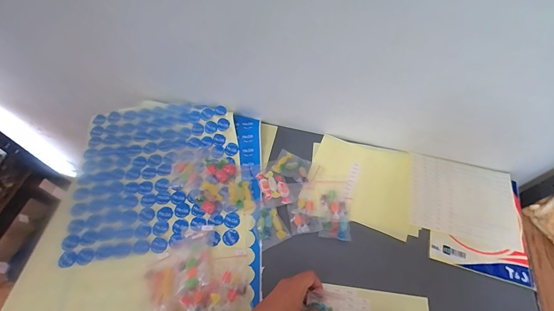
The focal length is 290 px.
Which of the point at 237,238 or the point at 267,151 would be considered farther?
the point at 267,151

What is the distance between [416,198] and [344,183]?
0.441 ft

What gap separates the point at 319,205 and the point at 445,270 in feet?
0.78

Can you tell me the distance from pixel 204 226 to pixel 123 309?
166mm

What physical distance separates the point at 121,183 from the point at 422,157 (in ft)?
1.93

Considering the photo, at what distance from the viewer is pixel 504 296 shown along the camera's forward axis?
462 millimetres

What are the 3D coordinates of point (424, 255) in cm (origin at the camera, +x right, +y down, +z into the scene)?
(25.5, 17.4, 49.7)

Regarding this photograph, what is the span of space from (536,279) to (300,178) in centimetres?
44.3

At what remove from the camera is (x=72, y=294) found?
17.54 inches

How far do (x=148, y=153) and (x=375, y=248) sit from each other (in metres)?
0.46

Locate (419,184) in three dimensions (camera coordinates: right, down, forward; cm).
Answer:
(27.5, 5.5, 55.4)

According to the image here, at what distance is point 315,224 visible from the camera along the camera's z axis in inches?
20.23

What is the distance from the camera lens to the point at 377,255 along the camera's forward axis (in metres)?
0.49

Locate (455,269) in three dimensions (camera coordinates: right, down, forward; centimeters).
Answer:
(30.4, 19.5, 48.8)

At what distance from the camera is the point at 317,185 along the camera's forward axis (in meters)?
0.56

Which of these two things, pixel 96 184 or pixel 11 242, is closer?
pixel 96 184

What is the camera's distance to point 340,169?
0.58 m

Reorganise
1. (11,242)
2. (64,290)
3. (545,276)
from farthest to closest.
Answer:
(11,242) → (545,276) → (64,290)

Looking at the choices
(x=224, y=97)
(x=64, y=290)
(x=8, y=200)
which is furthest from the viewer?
(x=224, y=97)

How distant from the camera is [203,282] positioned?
0.44 metres

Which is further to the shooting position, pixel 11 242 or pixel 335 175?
pixel 11 242

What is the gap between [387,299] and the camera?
46.4cm

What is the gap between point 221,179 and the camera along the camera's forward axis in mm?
551
